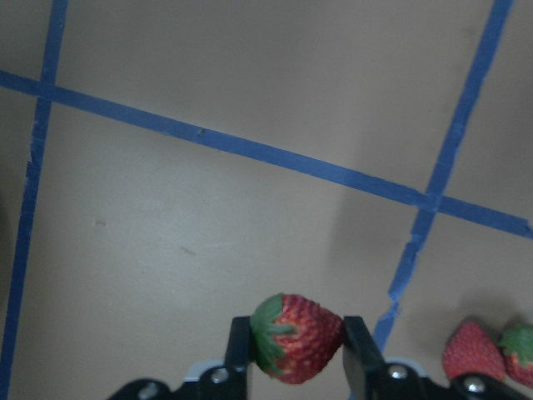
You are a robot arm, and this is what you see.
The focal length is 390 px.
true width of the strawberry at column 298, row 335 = 3.1 cm
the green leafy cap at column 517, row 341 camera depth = 20.6 cm
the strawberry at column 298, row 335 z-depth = 13.2 cm
